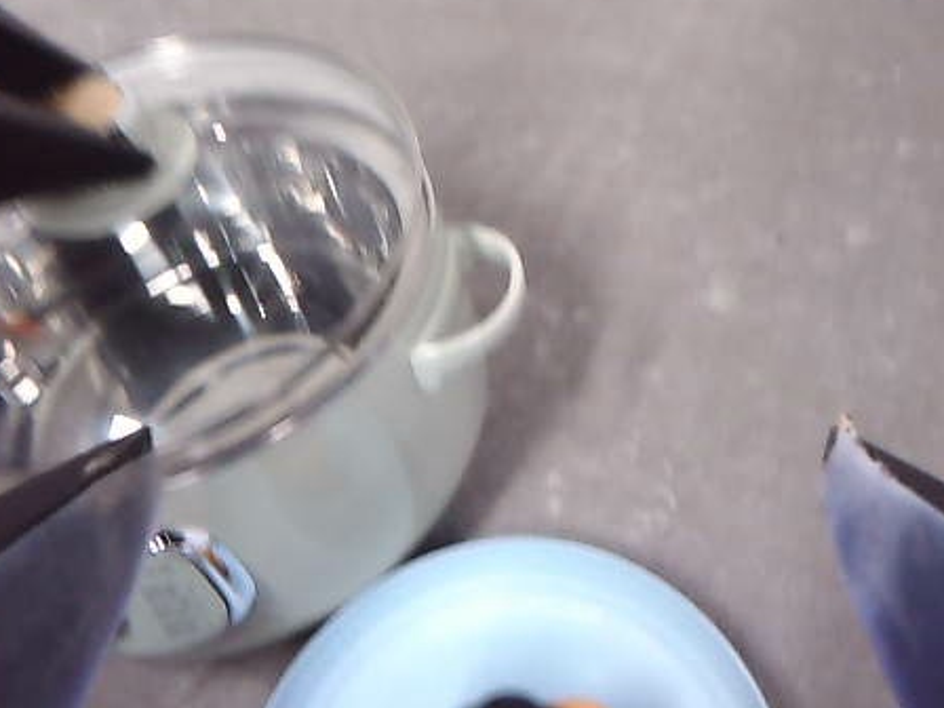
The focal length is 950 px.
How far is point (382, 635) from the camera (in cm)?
39.8
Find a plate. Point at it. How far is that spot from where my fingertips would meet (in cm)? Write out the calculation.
Where the fingertips would meet: pixel (494, 452), depth ≈ 13.4 cm
Plate: pixel (546, 620), depth ≈ 39.9 cm
Forward = object depth - fingertip depth = 39.9 - 13.4 = 26.5 cm
Right of the fingertips ≈ 2.2 cm
Down from the fingertips ≈ 12.2 cm
Straight-line distance = √(forward² + right² + down²) = √(26.5² + 2.2² + 12.2²) = 29.3 cm
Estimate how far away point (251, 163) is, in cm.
47.1
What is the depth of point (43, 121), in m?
0.33
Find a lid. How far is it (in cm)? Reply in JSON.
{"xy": [205, 298], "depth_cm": 49.7}
